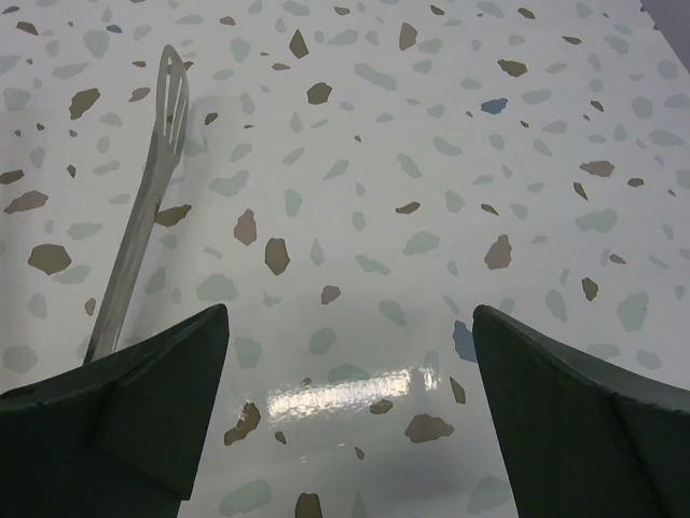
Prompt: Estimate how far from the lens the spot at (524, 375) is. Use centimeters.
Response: Around 10.6 cm.

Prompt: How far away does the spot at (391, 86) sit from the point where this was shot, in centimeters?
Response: 27.1 cm from the camera.

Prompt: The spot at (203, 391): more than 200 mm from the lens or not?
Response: no

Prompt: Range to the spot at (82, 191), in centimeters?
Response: I'd estimate 22.6 cm.

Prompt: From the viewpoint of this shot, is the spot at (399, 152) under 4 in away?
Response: no

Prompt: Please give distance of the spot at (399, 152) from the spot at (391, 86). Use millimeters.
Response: Roughly 53 mm in a straight line.

